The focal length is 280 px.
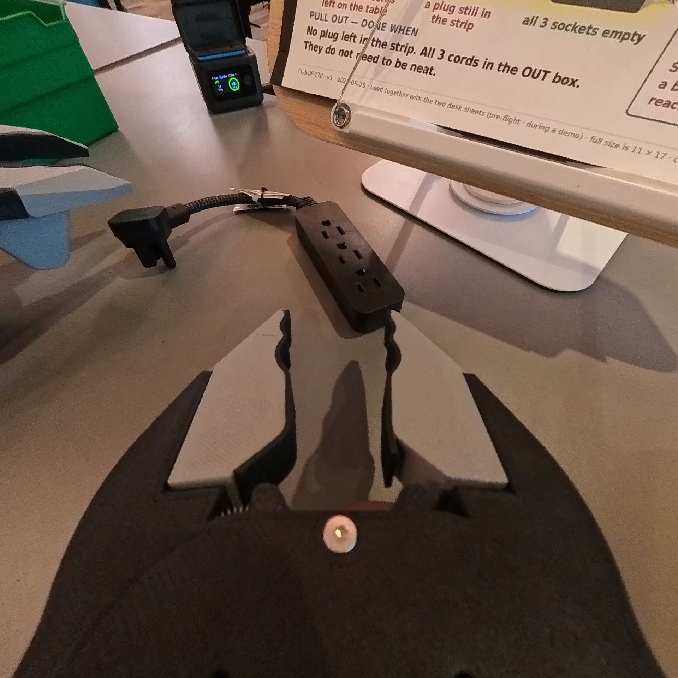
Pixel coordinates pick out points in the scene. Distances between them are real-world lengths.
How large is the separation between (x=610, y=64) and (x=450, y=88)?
0.07 m

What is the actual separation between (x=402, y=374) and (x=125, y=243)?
0.22 metres

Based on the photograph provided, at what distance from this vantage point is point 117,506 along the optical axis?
0.06 m

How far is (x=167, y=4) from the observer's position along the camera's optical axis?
3321 mm

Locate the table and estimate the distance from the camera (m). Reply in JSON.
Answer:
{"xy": [147, 348], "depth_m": 0.195}

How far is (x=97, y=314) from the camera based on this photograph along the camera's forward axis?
21.1cm

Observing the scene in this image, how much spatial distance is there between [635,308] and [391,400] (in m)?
0.24

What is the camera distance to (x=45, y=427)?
0.552ft

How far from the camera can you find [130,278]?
229 mm

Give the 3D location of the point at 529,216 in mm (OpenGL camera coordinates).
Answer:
(171, 109, -255)

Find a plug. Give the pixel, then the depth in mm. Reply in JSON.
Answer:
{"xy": [143, 229], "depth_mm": 198}

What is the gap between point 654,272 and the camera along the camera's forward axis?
8.89 inches

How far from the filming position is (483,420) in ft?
0.25

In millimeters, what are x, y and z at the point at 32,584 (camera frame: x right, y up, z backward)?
(-142, -114, -132)

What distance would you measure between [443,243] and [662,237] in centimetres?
13.1

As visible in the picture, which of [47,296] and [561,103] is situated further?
[47,296]

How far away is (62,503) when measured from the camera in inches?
5.85

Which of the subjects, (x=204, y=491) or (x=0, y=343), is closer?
(x=204, y=491)

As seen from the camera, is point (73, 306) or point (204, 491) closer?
point (204, 491)
